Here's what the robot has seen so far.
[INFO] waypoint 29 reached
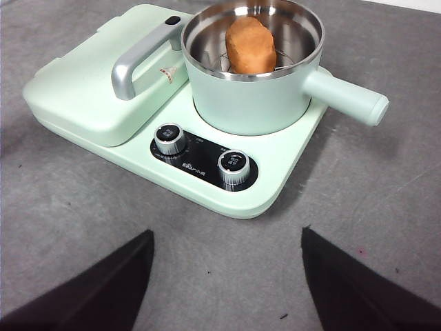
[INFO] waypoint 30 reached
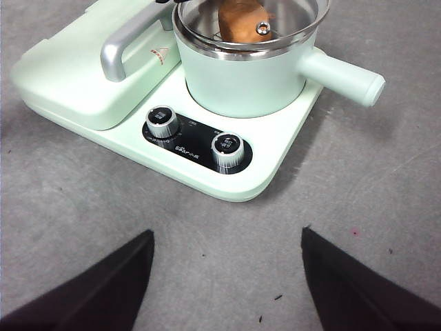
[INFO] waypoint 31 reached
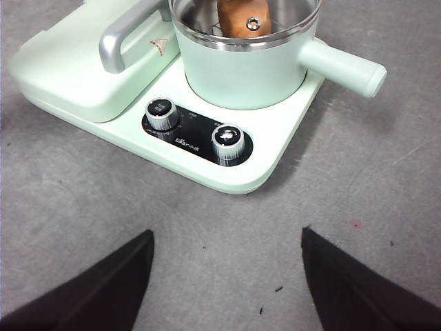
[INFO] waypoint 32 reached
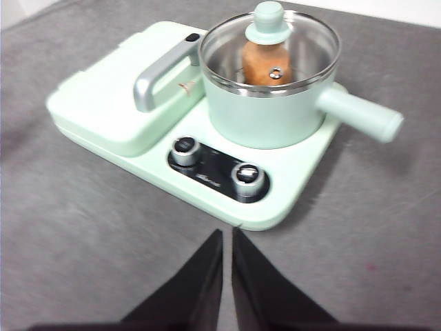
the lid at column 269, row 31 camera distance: 33.4 centimeters
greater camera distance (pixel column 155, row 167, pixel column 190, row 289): pixel column 155, row 167
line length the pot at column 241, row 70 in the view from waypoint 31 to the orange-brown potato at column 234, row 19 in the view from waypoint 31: 6.0 centimeters
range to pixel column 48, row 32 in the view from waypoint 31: 41.2 centimeters
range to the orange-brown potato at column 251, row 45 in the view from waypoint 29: 33.8 centimeters
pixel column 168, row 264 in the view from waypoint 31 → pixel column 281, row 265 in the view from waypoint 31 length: 11.5 centimeters
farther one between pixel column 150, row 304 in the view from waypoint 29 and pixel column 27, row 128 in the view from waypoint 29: pixel column 27, row 128 in the view from waypoint 29
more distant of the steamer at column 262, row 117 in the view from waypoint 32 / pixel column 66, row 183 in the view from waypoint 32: pixel column 66, row 183 in the view from waypoint 32
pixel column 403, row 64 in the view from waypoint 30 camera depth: 48.2 centimeters
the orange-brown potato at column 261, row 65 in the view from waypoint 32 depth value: 35.1 centimeters
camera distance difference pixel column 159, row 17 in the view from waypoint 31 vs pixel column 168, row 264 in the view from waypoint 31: 8.2 centimeters
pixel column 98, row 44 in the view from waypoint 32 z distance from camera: 68.7 centimeters
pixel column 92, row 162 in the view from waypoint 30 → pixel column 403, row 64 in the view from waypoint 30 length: 48.1 centimeters
